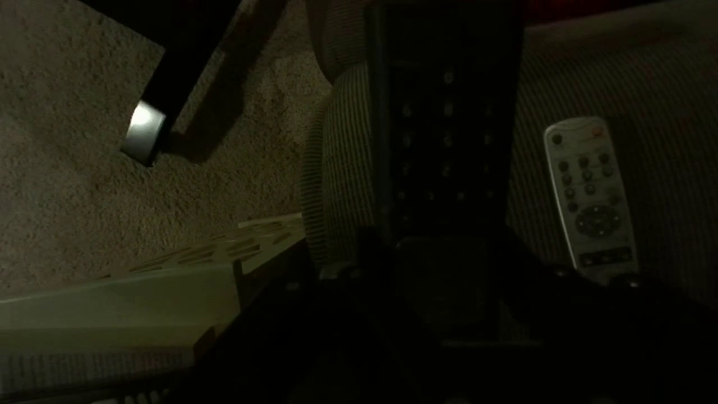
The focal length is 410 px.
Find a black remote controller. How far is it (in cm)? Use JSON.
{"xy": [445, 44], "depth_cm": 12.5}
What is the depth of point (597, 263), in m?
0.300
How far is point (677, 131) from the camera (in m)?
0.307
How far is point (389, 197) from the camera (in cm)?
13.9
